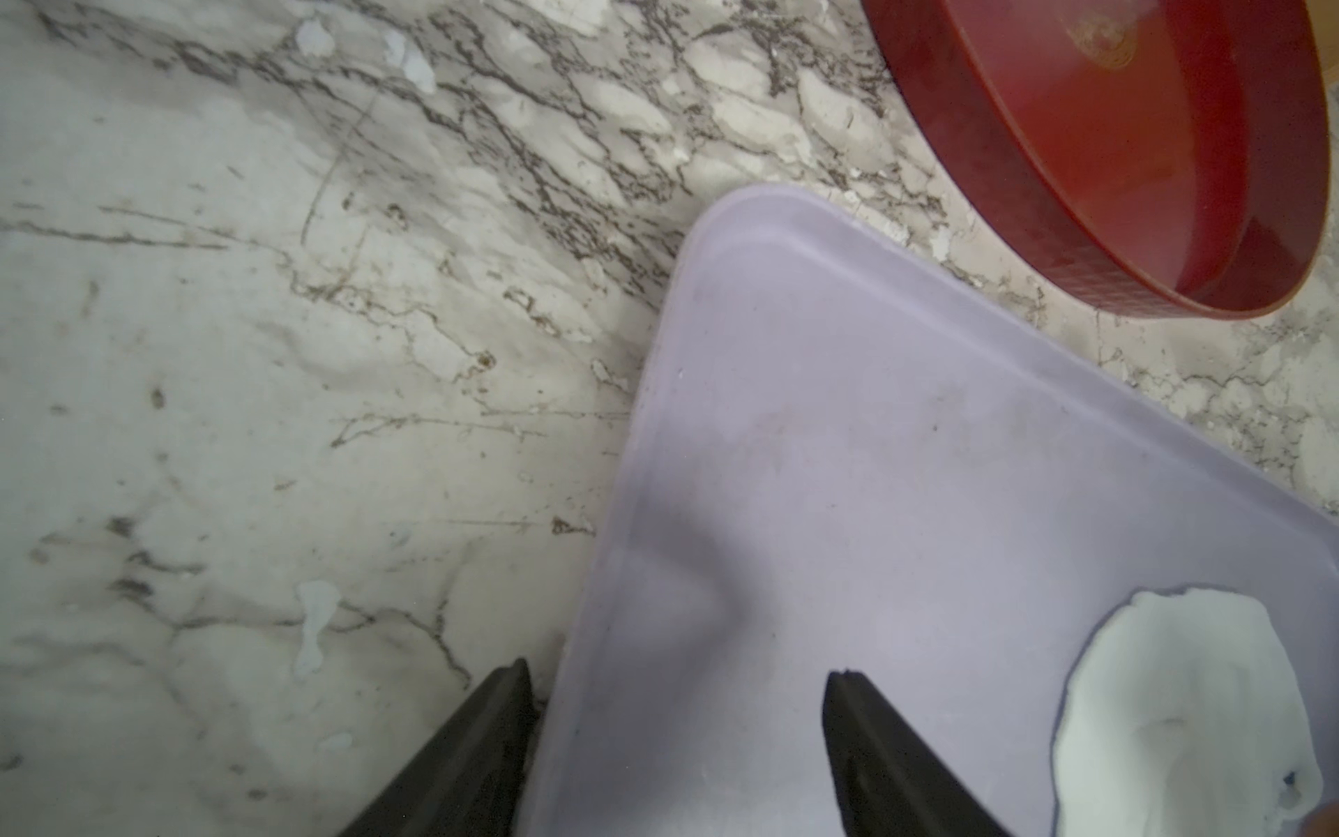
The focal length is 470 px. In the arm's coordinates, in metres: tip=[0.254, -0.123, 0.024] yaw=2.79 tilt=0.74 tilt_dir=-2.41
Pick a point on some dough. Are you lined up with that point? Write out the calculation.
Dough: pixel (1183, 754)
Going straight down, the gripper lands at: (655, 673)
Error right in the image: about 0.195 m
Error up in the image: about -0.046 m
Image right, in the arm's axes = (cos(yaw), sin(yaw)) = (cos(2.79), sin(2.79)) = (-0.939, 0.344)
Image up, in the arm's axes = (-sin(yaw), cos(yaw)) = (-0.344, -0.939)
Move = error right * image right + error up * image up = 0.195 * (-0.939, 0.344) + (-0.046) * (-0.344, -0.939) = (-0.167, 0.110) m
Goal = tip + move = (0.254, -0.123) + (-0.167, 0.110) = (0.087, -0.013) m
Length of the move = sqrt((-0.167)^2 + 0.110^2) = 0.200 m
Lined up (within 0.02 m)? 0.200 >= 0.02, so no
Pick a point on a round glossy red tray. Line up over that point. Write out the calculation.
Round glossy red tray: pixel (1123, 126)
Going straight down, the gripper lands at: (655, 673)
Error right in the image: about 0.217 m
Error up in the image: about 0.193 m
Image right, in the arm's axes = (cos(yaw), sin(yaw)) = (cos(2.79), sin(2.79)) = (-0.939, 0.344)
Image up, in the arm's axes = (-sin(yaw), cos(yaw)) = (-0.344, -0.939)
Move = error right * image right + error up * image up = 0.217 * (-0.939, 0.344) + 0.193 * (-0.344, -0.939) = (-0.270, -0.107) m
Goal = tip + move = (0.254, -0.123) + (-0.270, -0.107) = (-0.016, -0.230) m
Length of the move = sqrt((-0.270)^2 + (-0.107)^2) = 0.290 m
Already lined up (within 0.02 m)? 0.290 >= 0.02, so no
